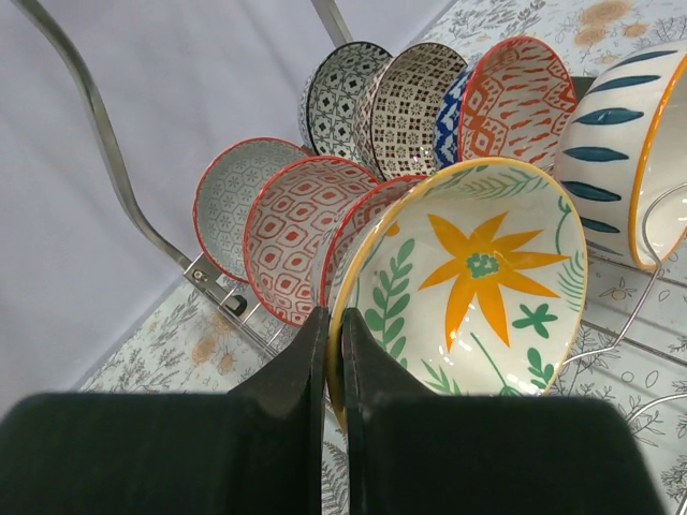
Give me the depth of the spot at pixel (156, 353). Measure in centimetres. About 43.8 centimetres.
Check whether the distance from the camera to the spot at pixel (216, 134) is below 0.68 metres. Yes
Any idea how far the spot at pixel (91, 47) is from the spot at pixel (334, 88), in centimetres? Somewhere around 24.2 centimetres.
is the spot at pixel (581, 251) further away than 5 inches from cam Yes
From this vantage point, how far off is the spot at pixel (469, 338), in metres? Roughly 0.194 metres.
